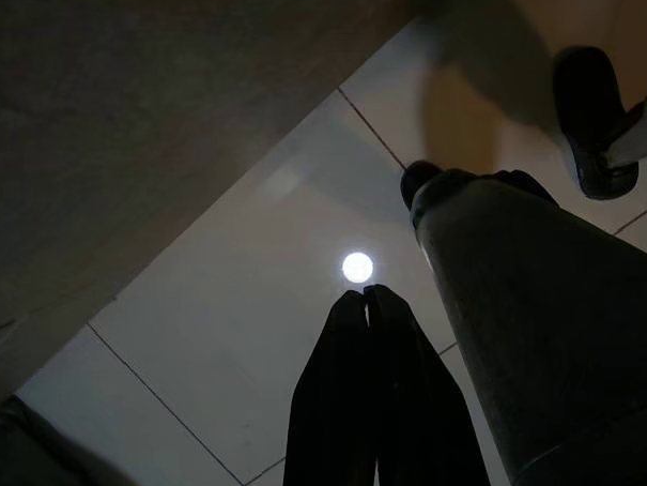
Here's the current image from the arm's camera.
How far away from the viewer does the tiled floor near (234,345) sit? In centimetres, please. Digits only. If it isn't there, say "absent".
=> 71.9
